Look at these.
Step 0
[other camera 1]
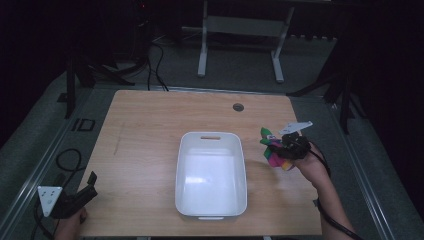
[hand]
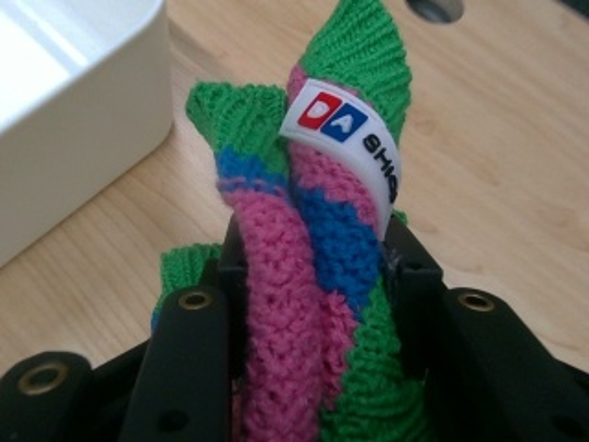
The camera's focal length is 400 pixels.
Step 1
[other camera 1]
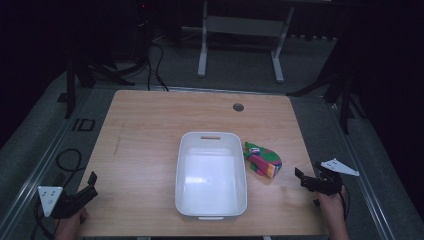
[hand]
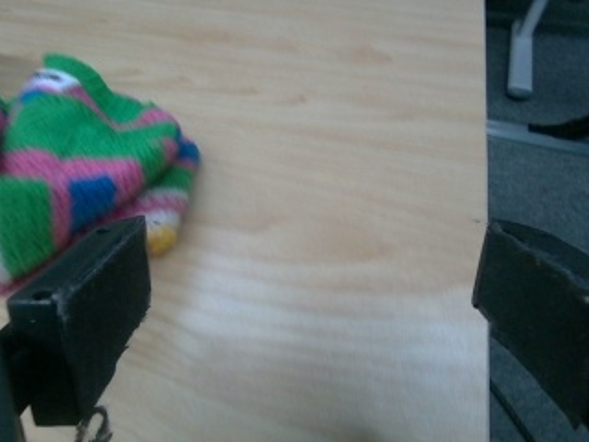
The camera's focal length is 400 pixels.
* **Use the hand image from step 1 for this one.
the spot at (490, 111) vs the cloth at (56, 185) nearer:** the cloth at (56, 185)
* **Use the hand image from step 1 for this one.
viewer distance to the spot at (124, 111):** 19.5 centimeters
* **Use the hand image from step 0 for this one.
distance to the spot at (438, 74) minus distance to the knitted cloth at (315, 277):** 21.2 centimeters
